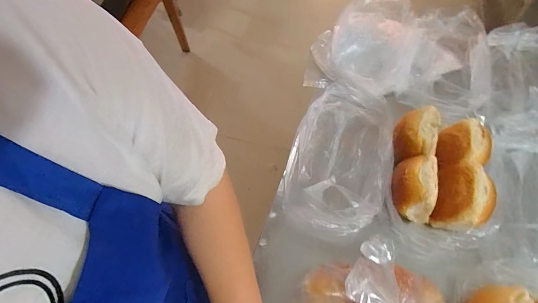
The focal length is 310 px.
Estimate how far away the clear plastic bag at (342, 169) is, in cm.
69.1
